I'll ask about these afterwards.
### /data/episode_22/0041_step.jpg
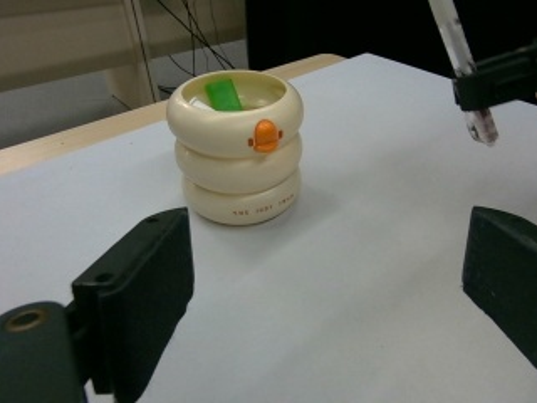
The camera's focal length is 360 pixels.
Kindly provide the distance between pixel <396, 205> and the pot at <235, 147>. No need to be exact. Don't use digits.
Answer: one hundred fifty-nine millimetres
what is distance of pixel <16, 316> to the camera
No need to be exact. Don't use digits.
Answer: sixty-seven millimetres
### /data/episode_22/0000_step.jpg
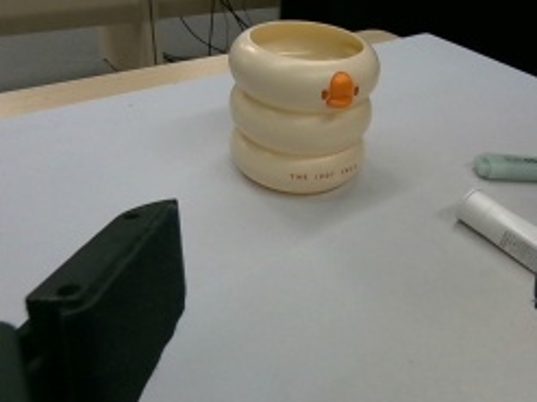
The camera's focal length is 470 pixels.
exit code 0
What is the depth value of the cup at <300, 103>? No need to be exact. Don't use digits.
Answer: two hundred eighty-five millimetres
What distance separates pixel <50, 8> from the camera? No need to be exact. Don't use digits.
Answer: one thousand five hundred forty-five millimetres
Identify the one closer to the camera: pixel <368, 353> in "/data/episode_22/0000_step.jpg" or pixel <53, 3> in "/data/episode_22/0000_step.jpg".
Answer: pixel <368, 353> in "/data/episode_22/0000_step.jpg"
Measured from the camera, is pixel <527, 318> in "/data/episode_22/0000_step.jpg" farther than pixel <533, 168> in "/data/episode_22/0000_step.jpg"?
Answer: no
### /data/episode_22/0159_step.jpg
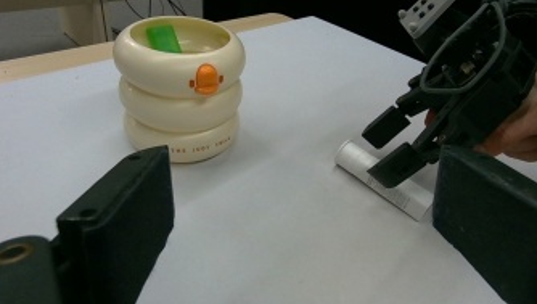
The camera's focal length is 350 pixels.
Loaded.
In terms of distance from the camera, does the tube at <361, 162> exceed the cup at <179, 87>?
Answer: yes
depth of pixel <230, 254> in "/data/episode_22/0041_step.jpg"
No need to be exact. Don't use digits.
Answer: two hundred seventy-eight millimetres
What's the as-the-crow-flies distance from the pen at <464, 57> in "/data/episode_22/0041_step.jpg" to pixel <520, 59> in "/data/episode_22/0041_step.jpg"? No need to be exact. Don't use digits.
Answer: thirty-one millimetres
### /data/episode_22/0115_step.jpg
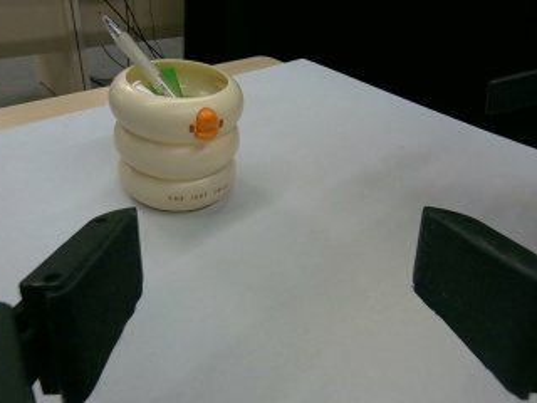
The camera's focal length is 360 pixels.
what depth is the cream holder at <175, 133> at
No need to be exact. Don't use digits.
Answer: two hundred forty-eight millimetres
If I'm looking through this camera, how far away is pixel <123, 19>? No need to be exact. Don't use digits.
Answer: one thousand six hundred fifty millimetres
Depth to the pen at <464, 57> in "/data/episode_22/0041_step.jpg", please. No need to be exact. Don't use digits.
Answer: two hundred thirteen millimetres
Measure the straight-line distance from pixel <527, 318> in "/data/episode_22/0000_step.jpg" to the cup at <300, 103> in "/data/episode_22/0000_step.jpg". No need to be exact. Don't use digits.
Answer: one hundred eighty-two millimetres
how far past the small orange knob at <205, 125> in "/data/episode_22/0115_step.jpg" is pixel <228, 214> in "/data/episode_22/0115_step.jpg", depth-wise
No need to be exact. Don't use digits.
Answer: sixty-two millimetres
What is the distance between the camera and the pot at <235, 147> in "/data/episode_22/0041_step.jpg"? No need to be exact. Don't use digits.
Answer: two hundred forty-six millimetres
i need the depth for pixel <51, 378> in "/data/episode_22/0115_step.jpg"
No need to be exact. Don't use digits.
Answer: sixty-six millimetres
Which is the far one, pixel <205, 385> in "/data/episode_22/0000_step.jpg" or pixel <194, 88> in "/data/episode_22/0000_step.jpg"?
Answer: pixel <194, 88> in "/data/episode_22/0000_step.jpg"
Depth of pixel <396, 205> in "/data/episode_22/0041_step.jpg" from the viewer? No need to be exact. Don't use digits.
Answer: three hundred seventeen millimetres
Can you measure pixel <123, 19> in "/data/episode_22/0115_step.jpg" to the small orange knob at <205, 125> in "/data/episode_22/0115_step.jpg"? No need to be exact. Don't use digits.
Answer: one thousand seven hundred thirty-five millimetres
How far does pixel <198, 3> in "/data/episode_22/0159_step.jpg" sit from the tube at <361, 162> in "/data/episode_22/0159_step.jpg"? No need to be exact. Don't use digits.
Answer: one thousand eight hundred seventy millimetres
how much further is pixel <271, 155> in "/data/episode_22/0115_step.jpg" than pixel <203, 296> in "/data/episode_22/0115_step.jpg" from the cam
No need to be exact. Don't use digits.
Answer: one hundred fifty-six millimetres
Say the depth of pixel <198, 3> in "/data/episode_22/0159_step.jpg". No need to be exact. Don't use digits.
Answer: one thousand nine hundred nine millimetres
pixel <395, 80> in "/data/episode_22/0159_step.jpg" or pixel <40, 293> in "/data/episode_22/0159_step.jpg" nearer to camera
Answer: pixel <40, 293> in "/data/episode_22/0159_step.jpg"
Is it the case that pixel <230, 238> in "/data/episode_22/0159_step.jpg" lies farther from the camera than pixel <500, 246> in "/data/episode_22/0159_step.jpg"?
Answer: yes
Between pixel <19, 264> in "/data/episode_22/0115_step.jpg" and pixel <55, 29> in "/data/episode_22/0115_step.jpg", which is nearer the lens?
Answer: pixel <19, 264> in "/data/episode_22/0115_step.jpg"
